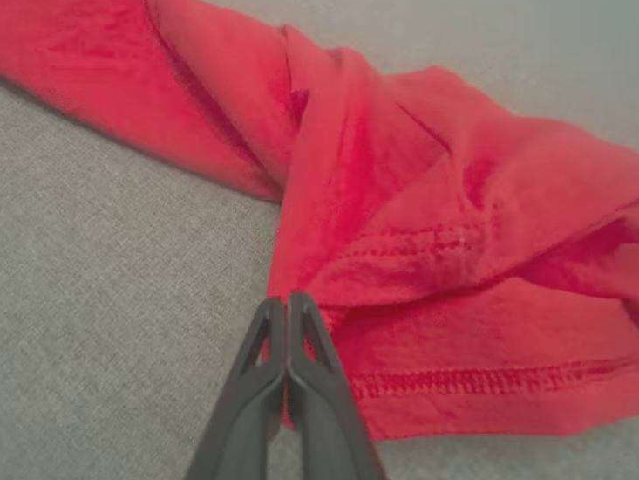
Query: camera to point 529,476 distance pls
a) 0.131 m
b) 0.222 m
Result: a
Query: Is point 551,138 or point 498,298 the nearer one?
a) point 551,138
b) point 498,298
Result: b
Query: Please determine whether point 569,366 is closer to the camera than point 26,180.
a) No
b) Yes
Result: b
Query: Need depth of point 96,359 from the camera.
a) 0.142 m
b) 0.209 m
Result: a
